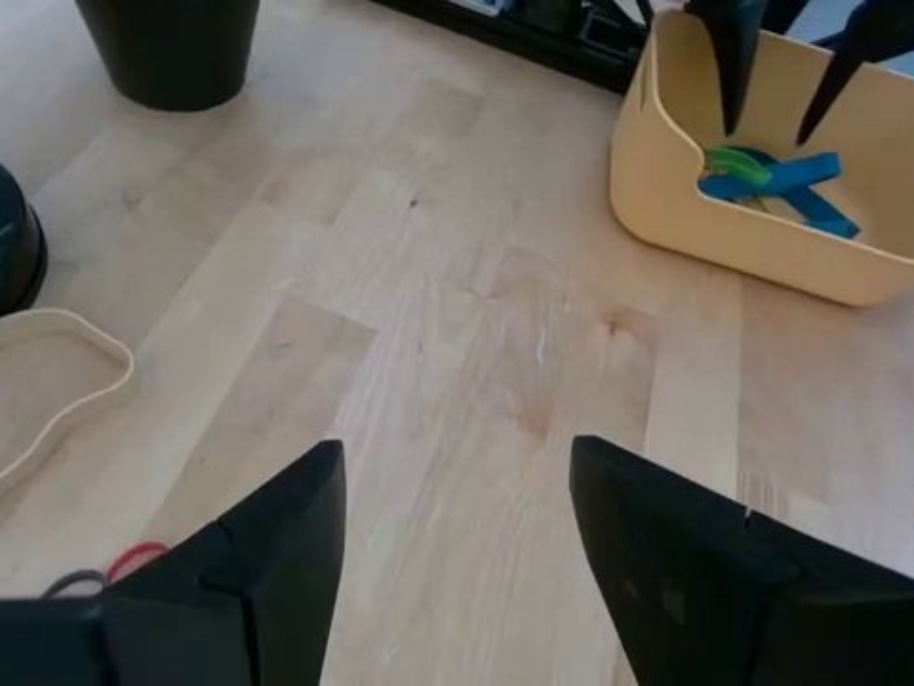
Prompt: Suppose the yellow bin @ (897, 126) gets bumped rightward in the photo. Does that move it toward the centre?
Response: no

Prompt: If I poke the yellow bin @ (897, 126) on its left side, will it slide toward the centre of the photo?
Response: no

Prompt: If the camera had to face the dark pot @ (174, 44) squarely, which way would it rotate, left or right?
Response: left

